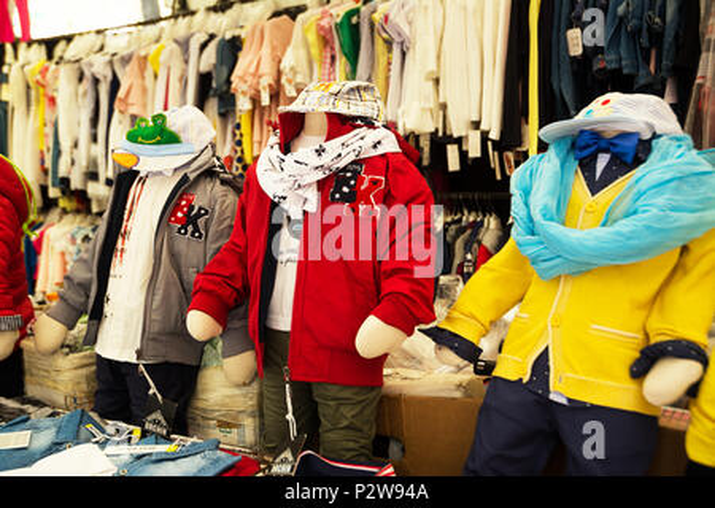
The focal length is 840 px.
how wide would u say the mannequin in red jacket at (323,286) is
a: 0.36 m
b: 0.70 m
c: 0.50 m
a
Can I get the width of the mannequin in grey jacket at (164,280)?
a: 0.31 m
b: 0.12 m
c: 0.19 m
a
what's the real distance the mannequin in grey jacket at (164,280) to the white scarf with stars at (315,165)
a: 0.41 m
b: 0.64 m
a
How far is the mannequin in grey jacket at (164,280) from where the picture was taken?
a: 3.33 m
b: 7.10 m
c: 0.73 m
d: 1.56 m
d
